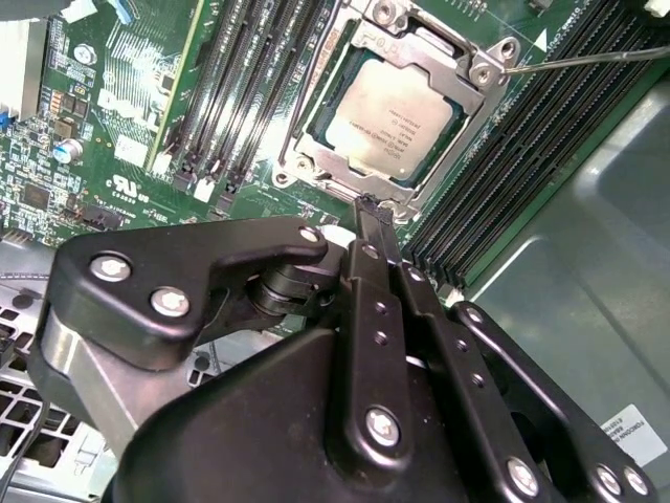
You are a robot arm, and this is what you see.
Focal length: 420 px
At what distance from the camera does the thin square silver metal cover @ (403, 47) appear, in millimetres? Roughly is fine. Reply in plain English.
Answer: The thin square silver metal cover @ (403, 47) lies at roughly 156 mm from the camera.
Check if the spot at pixel (451, 348) is closer to camera than the spot at pixel (215, 171).
Answer: yes
The spot at pixel (621, 391) and the spot at pixel (136, 253): which of them is farther from the lens? Reply in plain English.
Answer: Of the spot at pixel (621, 391) and the spot at pixel (136, 253), the camera is farther from the spot at pixel (621, 391).
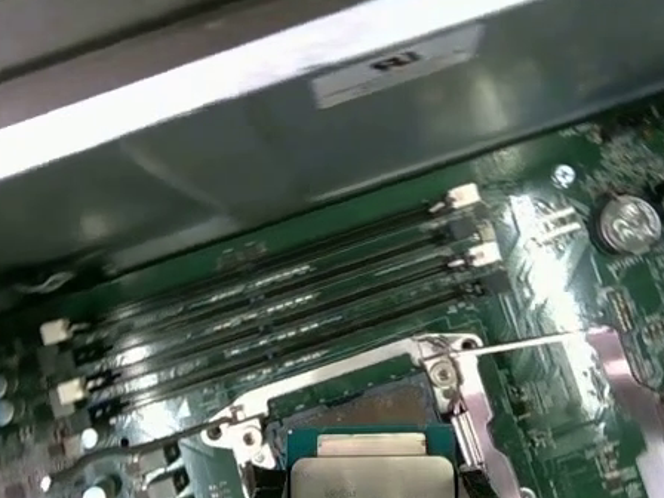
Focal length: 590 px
At what distance from the camera does the spot at pixel (516, 52) appear, in millimetres? Roughly is fine. Reply in plain English.
Answer: The spot at pixel (516, 52) lies at roughly 118 mm from the camera.
Check if the spot at pixel (171, 22) is closer to camera than the spot at pixel (598, 40).
Answer: yes
The spot at pixel (307, 399) and the spot at pixel (347, 141): which of them is farther from the lens? Reply in plain English.
Answer: Of the spot at pixel (307, 399) and the spot at pixel (347, 141), the camera is farther from the spot at pixel (307, 399).
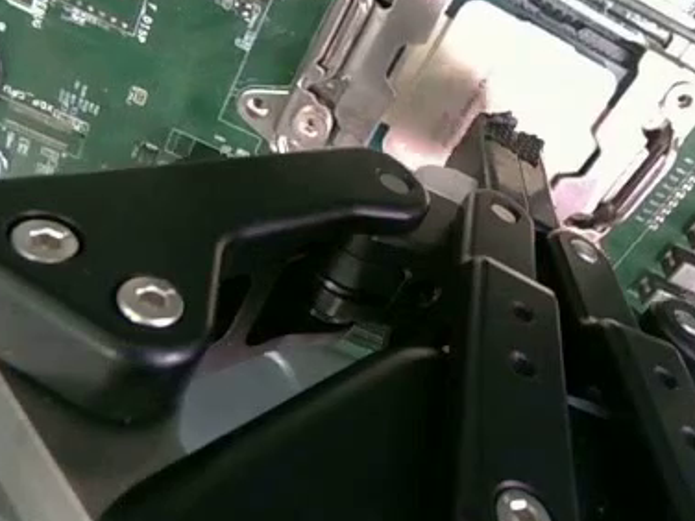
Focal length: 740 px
At what distance from the camera does the pale silvery square cpu @ (488, 67) appear, in millimetres? Roughly is fine. Reply in plain English.
Answer: The pale silvery square cpu @ (488, 67) lies at roughly 150 mm from the camera.
Check if the spot at pixel (34, 239) is closer to camera than the thin silver cpu cover @ (377, 47).
Answer: yes
The spot at pixel (398, 350) and the spot at pixel (566, 209): which of them is farther from the lens? Reply in plain English.
Answer: Of the spot at pixel (398, 350) and the spot at pixel (566, 209), the camera is farther from the spot at pixel (566, 209).
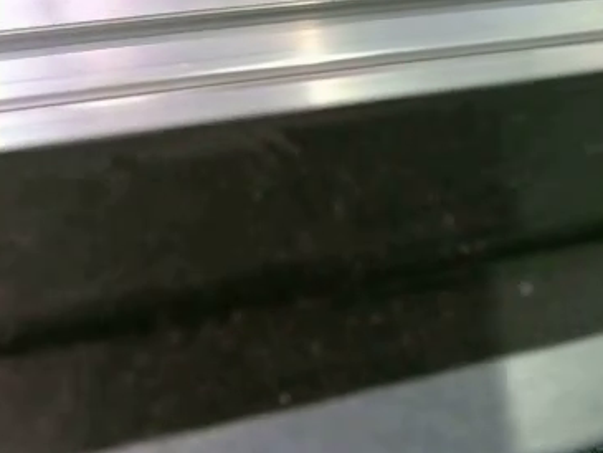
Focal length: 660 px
At what distance from the camera does the spot at pixel (199, 17) appear, in millimetres? Roughly is fine. Reply in plain English.
Answer: The spot at pixel (199, 17) lies at roughly 218 mm from the camera.
Check if the spot at pixel (522, 33) is closer to camera than the spot at pixel (86, 76).
Answer: no
The spot at pixel (410, 60) and the spot at pixel (73, 128): which of them is farther from the lens? Reply in plain English.
Answer: Of the spot at pixel (410, 60) and the spot at pixel (73, 128), the camera is farther from the spot at pixel (410, 60).
